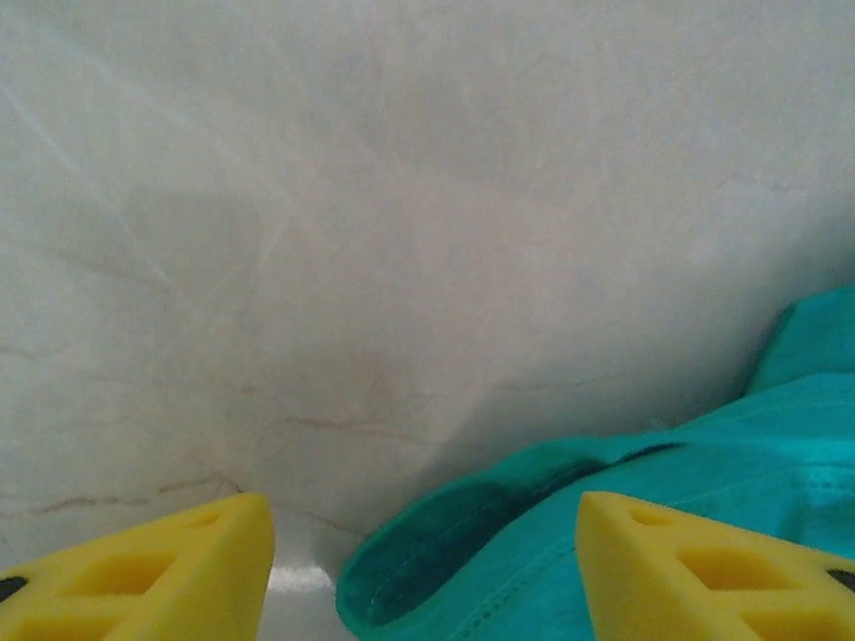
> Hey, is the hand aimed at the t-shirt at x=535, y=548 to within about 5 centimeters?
yes
